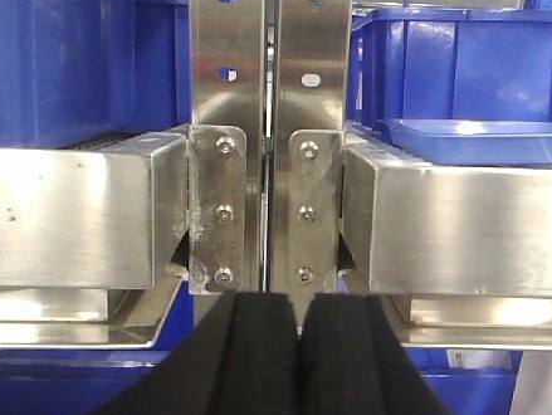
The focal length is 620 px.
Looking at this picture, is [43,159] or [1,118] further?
[1,118]

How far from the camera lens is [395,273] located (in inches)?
12.51

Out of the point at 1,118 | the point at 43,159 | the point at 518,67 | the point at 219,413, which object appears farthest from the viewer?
the point at 518,67

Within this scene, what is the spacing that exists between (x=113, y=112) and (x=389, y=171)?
39.7 cm

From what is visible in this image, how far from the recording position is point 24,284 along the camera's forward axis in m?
0.301

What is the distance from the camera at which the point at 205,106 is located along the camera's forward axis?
1.324ft

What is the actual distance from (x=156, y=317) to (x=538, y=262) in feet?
0.667

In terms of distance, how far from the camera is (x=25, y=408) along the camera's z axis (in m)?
0.855

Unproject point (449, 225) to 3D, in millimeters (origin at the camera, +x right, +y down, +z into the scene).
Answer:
(88, 9, 315)

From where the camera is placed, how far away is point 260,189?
427 millimetres

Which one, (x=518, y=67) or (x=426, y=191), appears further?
(x=518, y=67)

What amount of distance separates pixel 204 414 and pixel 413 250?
0.254m

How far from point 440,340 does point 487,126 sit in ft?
0.980

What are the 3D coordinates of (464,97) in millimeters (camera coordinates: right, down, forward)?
(241, -141, 789)

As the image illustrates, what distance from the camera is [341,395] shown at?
8.2 centimetres

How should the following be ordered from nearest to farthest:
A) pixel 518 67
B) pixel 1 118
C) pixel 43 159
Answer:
1. pixel 43 159
2. pixel 1 118
3. pixel 518 67

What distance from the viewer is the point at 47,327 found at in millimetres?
323

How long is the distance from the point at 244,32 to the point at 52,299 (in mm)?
196

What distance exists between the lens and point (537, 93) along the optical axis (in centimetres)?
79.7

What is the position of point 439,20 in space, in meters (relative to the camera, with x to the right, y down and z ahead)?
(0.201, -0.230, 0.760)

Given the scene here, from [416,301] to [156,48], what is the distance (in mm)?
488

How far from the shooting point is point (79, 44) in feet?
1.678

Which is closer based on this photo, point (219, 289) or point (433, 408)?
point (433, 408)
